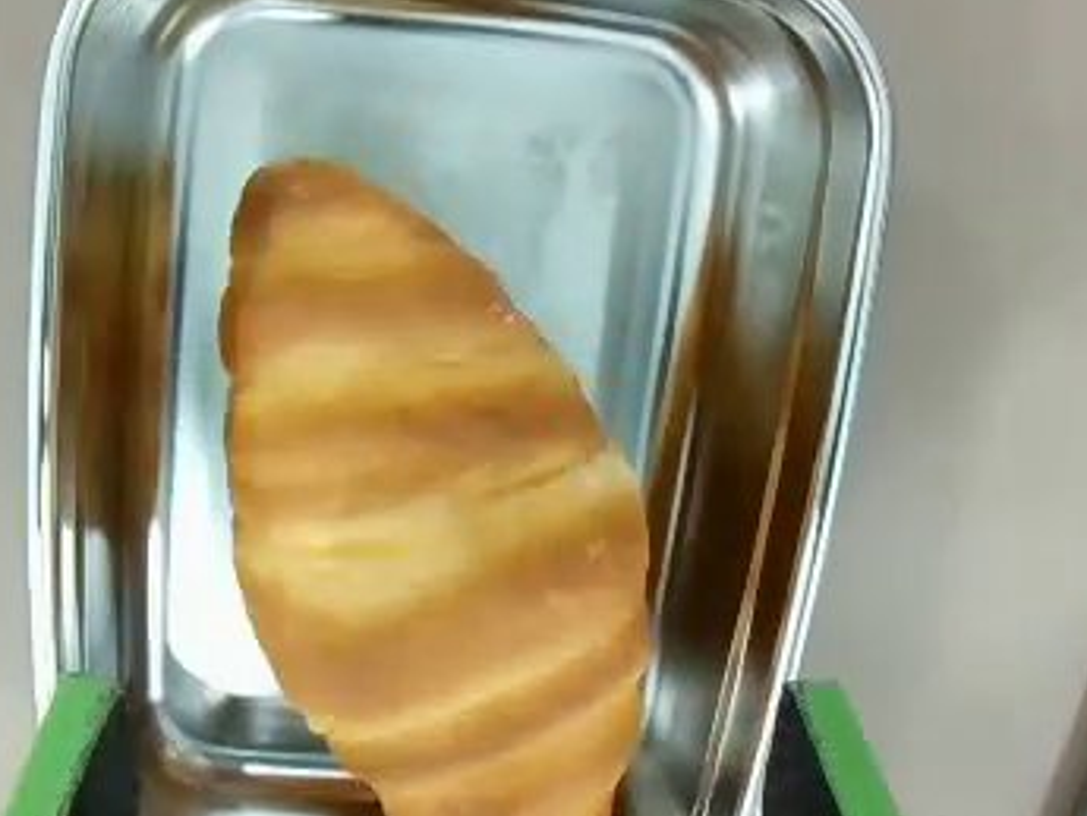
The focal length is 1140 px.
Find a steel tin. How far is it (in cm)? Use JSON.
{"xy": [808, 212], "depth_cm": 18.2}
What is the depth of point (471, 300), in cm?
18.3
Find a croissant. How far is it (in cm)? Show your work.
Pixel: (433, 530)
Endpoints: (236, 556), (648, 534)
Size in the image = sqrt((648 - 236)^2 + (556 - 534)^2) = 413 px
True size ≈ 6.8 cm
Distance = focal length * true size / size in the image = 1140 * 6.8 / 413 = 18.8 cm
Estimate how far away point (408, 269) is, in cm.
18.1
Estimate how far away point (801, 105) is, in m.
0.18
